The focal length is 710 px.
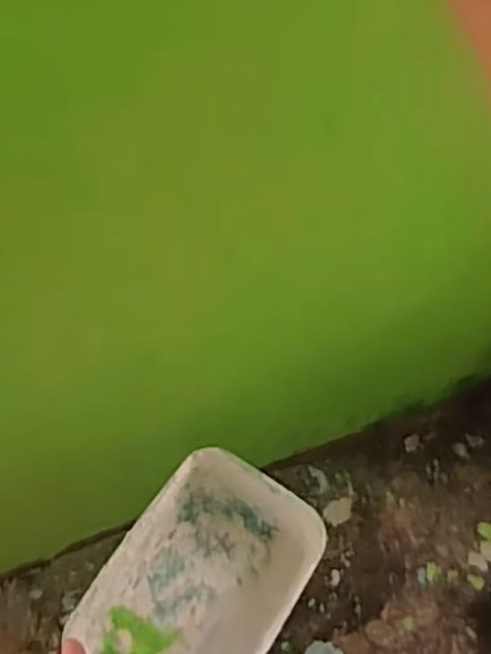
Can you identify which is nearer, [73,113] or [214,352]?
[73,113]

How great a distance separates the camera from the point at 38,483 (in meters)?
0.81

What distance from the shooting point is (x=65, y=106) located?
40.0cm

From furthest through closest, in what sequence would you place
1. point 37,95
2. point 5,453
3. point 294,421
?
point 294,421
point 5,453
point 37,95

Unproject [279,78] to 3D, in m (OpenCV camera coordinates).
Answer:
(0.021, -0.154, 0.426)

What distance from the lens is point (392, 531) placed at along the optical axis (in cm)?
97.2

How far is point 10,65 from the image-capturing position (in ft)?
1.24

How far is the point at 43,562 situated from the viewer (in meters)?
0.95

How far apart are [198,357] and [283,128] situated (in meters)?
0.28

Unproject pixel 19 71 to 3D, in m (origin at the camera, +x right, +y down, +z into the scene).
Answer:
(-0.121, -0.138, 0.380)

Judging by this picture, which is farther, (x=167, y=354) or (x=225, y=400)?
(x=225, y=400)

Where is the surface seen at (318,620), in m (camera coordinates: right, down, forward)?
(0.092, 0.356, 0.899)

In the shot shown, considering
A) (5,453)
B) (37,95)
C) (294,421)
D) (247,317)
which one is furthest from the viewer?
(294,421)

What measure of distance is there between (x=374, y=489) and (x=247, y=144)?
674 millimetres

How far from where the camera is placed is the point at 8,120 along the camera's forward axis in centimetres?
39.8

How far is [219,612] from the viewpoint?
644mm

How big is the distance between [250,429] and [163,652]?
286 millimetres

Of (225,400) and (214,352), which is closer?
(214,352)

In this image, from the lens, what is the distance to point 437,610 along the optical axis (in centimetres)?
91.2

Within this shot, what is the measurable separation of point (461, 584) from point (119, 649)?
1.617ft

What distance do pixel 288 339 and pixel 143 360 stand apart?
15.5 centimetres

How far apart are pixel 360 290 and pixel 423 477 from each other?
458 mm

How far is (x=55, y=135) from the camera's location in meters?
0.41
